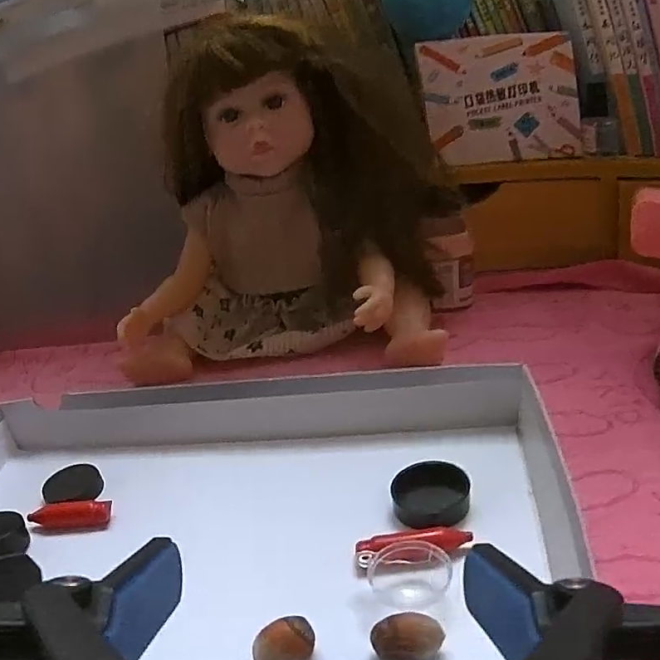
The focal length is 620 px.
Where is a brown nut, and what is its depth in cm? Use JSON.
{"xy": [282, 649], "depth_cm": 19.4}
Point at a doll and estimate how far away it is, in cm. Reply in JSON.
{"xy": [310, 181], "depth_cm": 36.6}
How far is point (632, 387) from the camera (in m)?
0.314
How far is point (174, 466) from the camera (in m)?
0.313
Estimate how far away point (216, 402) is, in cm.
31.6
